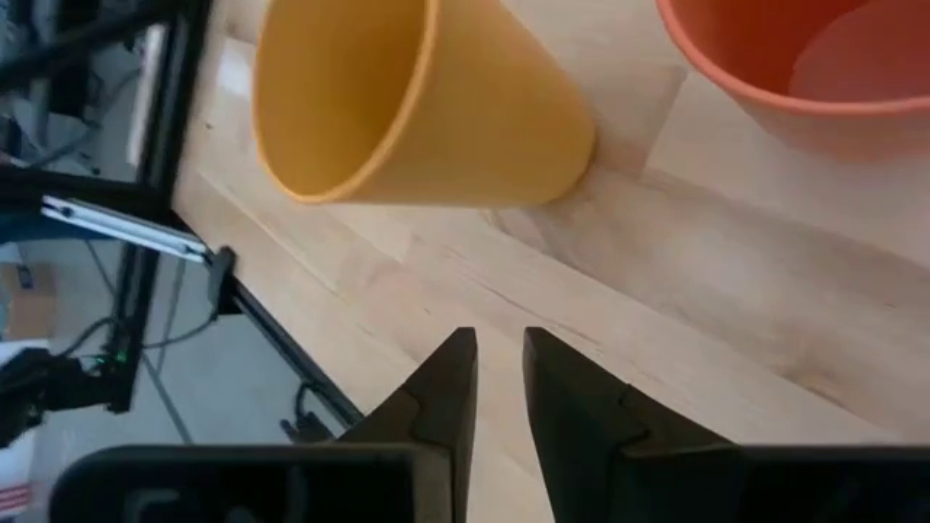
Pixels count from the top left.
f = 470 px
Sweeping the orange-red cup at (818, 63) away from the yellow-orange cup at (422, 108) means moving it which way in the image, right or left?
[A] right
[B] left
[A] right
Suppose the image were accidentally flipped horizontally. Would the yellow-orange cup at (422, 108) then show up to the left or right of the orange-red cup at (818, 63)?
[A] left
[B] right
[B] right
